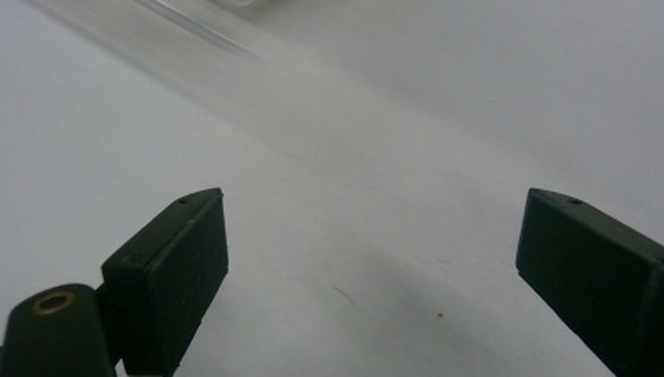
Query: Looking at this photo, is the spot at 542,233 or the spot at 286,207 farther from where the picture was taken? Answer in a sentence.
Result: Of the spot at 542,233 and the spot at 286,207, the one farther from the camera is the spot at 286,207.
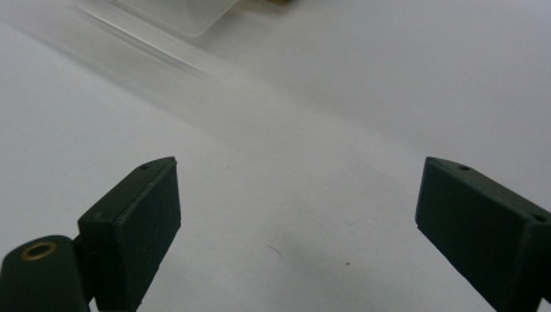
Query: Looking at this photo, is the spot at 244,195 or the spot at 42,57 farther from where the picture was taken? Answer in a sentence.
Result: Of the spot at 244,195 and the spot at 42,57, the one farther from the camera is the spot at 42,57.
